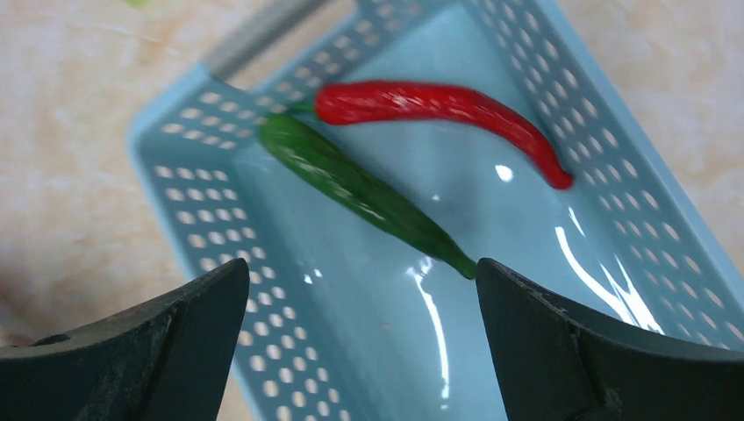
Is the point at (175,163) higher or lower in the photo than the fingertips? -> higher
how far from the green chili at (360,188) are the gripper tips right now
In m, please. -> roughly 0.093 metres
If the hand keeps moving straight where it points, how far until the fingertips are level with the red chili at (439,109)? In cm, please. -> roughly 10.0 centimetres
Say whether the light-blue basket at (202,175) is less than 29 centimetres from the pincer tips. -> yes
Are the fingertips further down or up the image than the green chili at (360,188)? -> down
